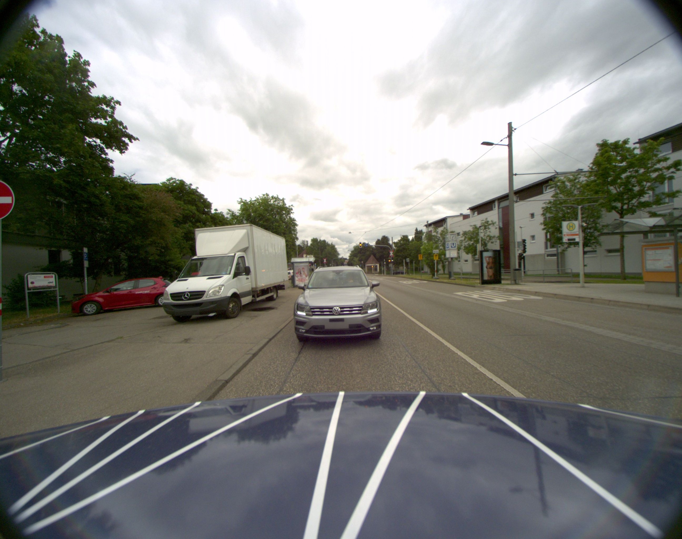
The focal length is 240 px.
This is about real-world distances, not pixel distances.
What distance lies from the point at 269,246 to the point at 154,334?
5.72m

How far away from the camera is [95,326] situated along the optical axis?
321 inches

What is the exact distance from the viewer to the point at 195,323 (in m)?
8.25

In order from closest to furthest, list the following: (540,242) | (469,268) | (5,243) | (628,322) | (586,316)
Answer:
(628,322)
(586,316)
(5,243)
(540,242)
(469,268)

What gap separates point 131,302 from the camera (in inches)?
430

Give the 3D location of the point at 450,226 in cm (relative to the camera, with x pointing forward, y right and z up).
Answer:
(4606, 2083, 882)

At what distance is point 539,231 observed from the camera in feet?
92.7

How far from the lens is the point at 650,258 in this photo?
8688mm

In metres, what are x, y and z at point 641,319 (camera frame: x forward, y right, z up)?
(6.53, 8.15, -1.30)

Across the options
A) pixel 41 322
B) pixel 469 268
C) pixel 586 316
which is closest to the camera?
pixel 586 316

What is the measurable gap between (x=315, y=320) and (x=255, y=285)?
18.6 ft

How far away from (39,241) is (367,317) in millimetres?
22026

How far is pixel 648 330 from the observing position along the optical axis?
565cm

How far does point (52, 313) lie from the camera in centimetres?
1140

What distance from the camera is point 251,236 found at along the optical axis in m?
9.35

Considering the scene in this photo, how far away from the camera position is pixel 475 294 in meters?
13.3

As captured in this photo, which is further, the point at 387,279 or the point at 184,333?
the point at 387,279

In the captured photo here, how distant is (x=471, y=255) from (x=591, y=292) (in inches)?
1288

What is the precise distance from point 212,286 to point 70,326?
6206 millimetres

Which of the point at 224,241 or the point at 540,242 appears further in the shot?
the point at 540,242

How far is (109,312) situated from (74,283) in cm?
1093

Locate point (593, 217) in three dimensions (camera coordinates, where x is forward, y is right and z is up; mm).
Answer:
(20477, 21455, 4684)
